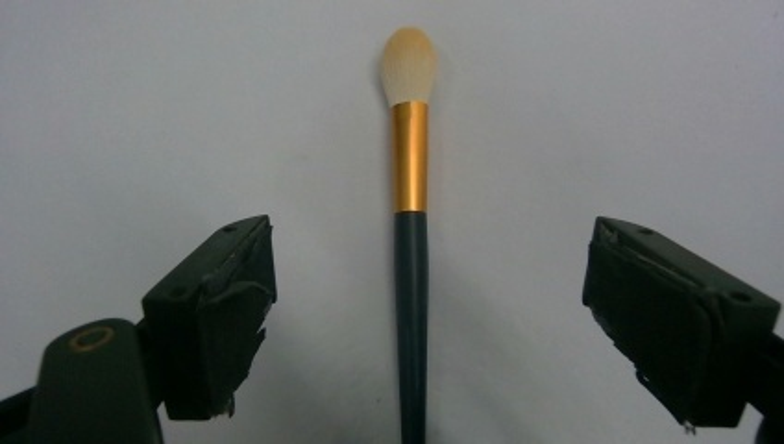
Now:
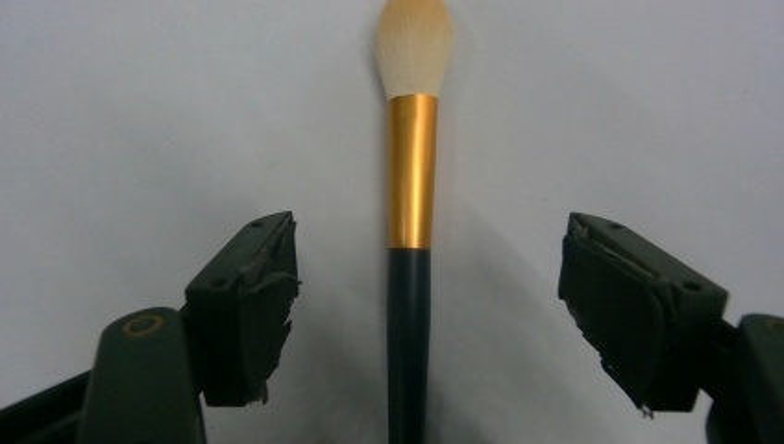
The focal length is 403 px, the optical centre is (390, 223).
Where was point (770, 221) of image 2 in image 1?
[691, 196]
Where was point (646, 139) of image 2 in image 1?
[589, 136]
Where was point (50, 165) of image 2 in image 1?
[130, 160]
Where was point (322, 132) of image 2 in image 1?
[340, 133]
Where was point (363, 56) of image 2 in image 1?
[371, 79]
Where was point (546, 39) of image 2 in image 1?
[508, 66]
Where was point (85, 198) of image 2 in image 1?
[155, 185]
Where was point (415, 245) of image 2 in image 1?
[413, 207]
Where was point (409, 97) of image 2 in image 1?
[406, 103]
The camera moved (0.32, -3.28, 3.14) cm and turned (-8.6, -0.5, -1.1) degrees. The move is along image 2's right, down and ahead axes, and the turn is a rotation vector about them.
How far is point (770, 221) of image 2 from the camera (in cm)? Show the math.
Match in image 1: (691, 196)
Lens distortion: small
Without the rotation = (691, 196) rotated by (8.6, 0.5, 1.1) degrees = (704, 140)
Parallax in y = 140 − 221 = -81 px
Pixels from centre = 140 − 223 = -83 px
Depth = (focal length × move down − pixels from centre × move ahead) ÷ parallax = (403 × (-3.28) − (-83) × 3.14) ÷ (-81) = (-1321.84 − (-260.62)) ÷ (-81) = -1061.22 ÷ (-81) = 13.1 cm
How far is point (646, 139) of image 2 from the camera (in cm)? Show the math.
Match in image 1: (589, 136)
Lens distortion: small
Without the rotation = (589, 136) rotated by (8.6, 0.5, 1.1) degrees = (605, 74)
Parallax in y = 74 − 139 = -65 px
Pixels from centre = 74 − 223 = -149 px
Depth = (focal length × move down − pixels from centre × move ahead) ÷ parallax = (403 × (-3.28) − (-149) × 3.14) ÷ (-65) = (-1321.84 − (-467.86)) ÷ (-65) = -853.98 ÷ (-65) = 13.1 cm
